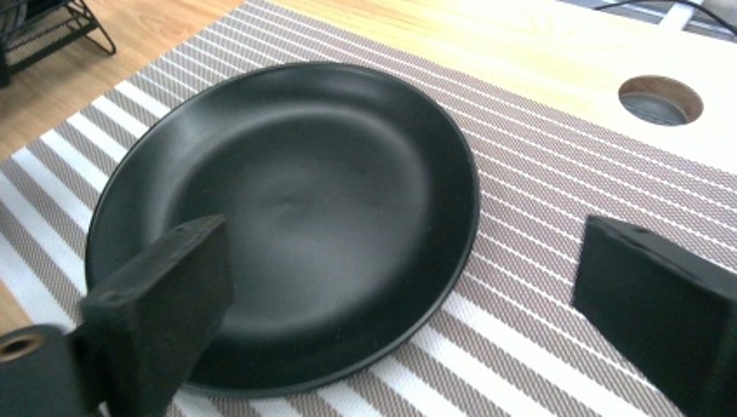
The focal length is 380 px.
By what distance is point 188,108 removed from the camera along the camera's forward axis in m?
0.253

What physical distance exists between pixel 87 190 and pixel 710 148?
0.401 m

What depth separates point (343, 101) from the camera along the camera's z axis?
0.843 ft

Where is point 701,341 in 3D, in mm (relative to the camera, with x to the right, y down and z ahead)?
(56, 22, 63)

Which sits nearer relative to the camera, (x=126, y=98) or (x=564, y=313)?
(x=564, y=313)

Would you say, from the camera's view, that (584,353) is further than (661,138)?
No

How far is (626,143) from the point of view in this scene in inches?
9.23

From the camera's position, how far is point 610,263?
0.079m

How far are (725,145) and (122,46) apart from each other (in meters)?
0.480

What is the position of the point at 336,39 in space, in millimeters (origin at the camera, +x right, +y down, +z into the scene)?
(-26, -147, 325)

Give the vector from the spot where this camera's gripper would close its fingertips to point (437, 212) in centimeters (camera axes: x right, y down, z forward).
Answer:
(2.9, -0.6, 9.0)

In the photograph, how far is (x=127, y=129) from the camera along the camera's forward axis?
0.287 m

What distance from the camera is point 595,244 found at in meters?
0.083

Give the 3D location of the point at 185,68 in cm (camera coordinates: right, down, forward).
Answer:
(-15.6, -12.1, 32.3)

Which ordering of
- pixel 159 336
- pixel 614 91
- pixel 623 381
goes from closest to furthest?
pixel 159 336 → pixel 623 381 → pixel 614 91

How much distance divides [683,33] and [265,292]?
0.355 m

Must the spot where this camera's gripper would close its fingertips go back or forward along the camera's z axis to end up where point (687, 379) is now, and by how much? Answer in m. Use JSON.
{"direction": "back", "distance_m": 0.047}

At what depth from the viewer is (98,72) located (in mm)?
334

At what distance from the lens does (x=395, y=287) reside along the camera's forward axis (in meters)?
0.184

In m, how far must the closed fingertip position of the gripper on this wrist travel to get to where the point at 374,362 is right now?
0.068

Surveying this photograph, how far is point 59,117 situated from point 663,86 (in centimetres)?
46.2

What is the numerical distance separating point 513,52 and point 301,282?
23.9 centimetres

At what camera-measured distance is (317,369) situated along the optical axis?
157 mm

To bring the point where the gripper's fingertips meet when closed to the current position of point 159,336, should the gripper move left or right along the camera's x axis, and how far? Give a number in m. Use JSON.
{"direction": "left", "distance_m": 0.044}

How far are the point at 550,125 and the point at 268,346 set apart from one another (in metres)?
0.217

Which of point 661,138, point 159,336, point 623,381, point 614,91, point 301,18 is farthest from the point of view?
point 301,18

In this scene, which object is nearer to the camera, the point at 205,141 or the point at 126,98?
the point at 205,141
